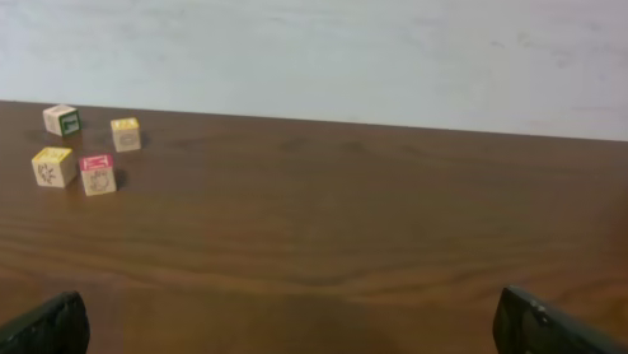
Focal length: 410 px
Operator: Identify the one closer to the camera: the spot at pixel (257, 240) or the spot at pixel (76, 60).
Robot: the spot at pixel (257, 240)
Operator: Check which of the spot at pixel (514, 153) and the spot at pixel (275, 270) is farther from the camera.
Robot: the spot at pixel (514, 153)
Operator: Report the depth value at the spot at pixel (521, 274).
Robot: 37 cm
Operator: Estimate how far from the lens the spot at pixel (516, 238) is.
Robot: 41 cm
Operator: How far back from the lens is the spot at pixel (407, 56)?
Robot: 58 cm
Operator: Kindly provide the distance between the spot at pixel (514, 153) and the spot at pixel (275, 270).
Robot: 41 cm
